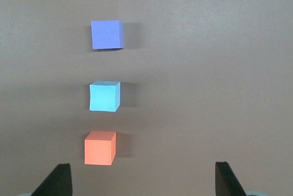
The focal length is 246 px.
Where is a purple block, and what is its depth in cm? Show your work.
Position in the image: (107, 34)
Opposite edges: (91, 35), (122, 34)
Span in pixels = √((122 − 91)² + (35 − 34)²) = 31 px
Actual span ≈ 6.6 cm
Depth = focal length × actual span ÷ span in pixels = 246 × 6.6 ÷ 31 = 52.4 cm
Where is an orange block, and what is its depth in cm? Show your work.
Position in the image: (100, 148)
Opposite edges: (100, 131), (100, 165)
Span in pixels = 165 − 131 = 34 px
Actual span ≈ 7.9 cm
Depth = focal length × actual span ÷ span in pixels = 246 × 7.9 ÷ 34 = 57.2 cm
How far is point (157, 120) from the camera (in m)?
0.610
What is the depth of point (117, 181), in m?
0.634
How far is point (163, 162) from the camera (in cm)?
62.5
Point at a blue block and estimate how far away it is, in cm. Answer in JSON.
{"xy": [105, 97], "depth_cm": 53.4}
